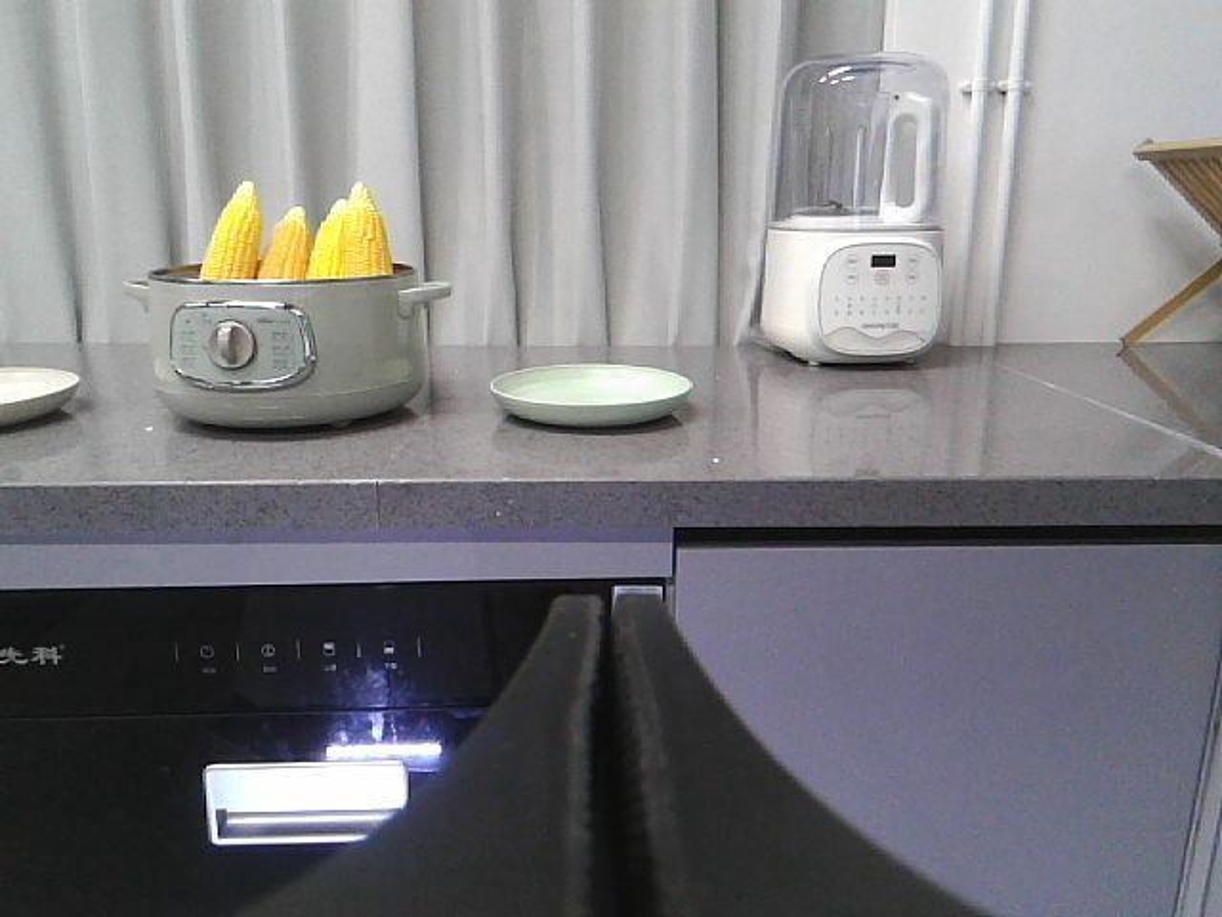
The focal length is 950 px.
<question>The pot at (249,352) should sit in the middle of the final image. Trimming is not allowed, only adding canvas: which side, right or left?
A: right B: left</question>
<answer>B</answer>
<question>If this photo were cut into a left photo and a right photo, which one, left or right, would the wooden rack at (1190,163) mostly be missing from?
A: left B: right</question>
<answer>A</answer>
<question>If someone blew on the white blender at (854,234) from the side facing away from the middle of the photo, which way would it drift in the image, right or left?
A: left B: right</question>
<answer>A</answer>
<question>Does moving the white blender at (854,234) to the image centre require increasing its x-coordinate?
A: yes B: no</question>
<answer>B</answer>
